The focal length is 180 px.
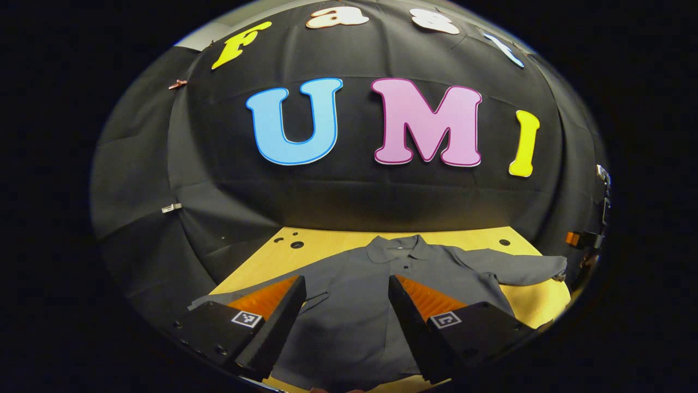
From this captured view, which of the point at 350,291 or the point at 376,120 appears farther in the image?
the point at 376,120

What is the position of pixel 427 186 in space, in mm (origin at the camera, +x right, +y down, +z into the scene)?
(262, -52, 537)

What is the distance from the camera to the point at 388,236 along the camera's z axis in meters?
0.660

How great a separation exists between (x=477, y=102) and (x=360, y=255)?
26.99 inches

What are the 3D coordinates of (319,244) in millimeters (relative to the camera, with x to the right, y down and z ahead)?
(-109, 184, 620)

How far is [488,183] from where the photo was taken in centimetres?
48.3

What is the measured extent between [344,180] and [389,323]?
48.0cm

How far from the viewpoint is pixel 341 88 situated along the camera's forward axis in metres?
0.418

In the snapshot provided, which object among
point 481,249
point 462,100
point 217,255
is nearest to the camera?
point 462,100

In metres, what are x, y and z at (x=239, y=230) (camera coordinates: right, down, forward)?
(-0.512, 0.158, 0.691)

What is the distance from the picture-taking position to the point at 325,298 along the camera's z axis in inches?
14.23

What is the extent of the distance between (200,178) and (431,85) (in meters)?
0.978

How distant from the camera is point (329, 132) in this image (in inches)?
19.29

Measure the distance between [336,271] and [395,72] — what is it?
0.688 meters

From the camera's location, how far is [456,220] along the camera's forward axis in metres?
0.595

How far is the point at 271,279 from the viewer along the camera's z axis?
0.429 m

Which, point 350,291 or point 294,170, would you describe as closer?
point 350,291

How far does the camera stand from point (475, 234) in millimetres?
576

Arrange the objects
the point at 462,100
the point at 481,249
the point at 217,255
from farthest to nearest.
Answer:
1. the point at 217,255
2. the point at 481,249
3. the point at 462,100

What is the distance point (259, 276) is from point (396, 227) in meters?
0.533

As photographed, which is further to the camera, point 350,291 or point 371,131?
point 371,131

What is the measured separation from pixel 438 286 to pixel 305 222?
0.570 metres

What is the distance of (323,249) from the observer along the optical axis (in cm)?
58.9
